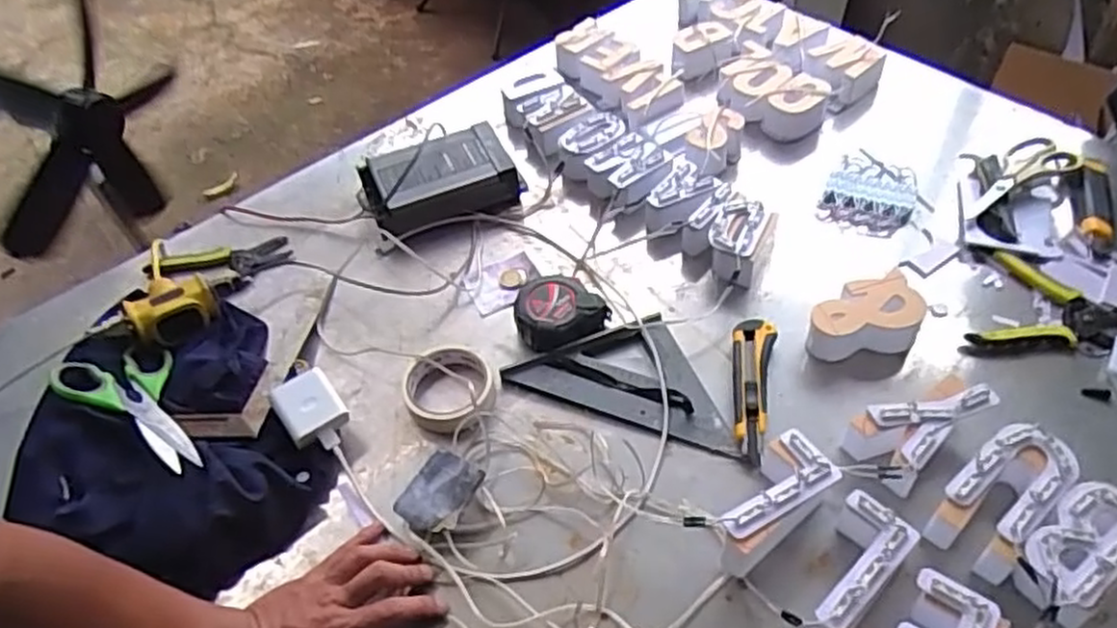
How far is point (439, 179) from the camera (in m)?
0.90
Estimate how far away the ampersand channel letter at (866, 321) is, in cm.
74.3
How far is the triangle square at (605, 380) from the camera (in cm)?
74.7
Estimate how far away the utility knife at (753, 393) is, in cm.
72.3
